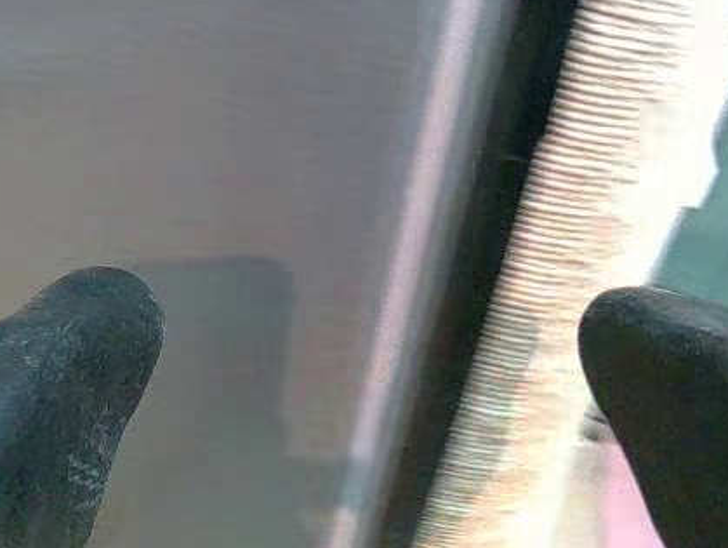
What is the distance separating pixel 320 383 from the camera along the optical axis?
0.181 m

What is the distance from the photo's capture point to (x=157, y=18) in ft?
0.496

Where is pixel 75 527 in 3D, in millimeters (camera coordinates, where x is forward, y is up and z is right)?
(75, -27, -31)

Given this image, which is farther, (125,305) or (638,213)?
(638,213)

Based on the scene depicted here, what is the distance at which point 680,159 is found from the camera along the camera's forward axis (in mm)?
142

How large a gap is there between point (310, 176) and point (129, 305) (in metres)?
0.072

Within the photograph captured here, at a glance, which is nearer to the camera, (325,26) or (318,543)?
(325,26)

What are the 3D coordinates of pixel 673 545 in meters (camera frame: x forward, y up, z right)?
(0.085, -0.031, 0.035)

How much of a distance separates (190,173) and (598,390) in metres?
0.106

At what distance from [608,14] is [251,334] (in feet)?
0.364

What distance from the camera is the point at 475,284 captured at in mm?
151

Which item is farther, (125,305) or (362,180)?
(362,180)

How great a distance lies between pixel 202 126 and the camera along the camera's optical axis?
0.159m

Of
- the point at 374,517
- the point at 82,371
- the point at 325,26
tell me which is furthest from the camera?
the point at 374,517

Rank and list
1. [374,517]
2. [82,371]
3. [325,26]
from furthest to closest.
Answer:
[374,517] > [325,26] > [82,371]

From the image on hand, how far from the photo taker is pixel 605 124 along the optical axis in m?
0.134

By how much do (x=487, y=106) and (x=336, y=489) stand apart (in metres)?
0.114

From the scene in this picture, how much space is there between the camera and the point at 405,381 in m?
0.169

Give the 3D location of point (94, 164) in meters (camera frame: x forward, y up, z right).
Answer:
(0.178, 0.028, -0.070)

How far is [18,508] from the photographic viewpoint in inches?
2.41

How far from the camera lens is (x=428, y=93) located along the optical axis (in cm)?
13.6

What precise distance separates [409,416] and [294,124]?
75 mm

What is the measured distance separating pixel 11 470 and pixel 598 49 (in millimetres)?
113
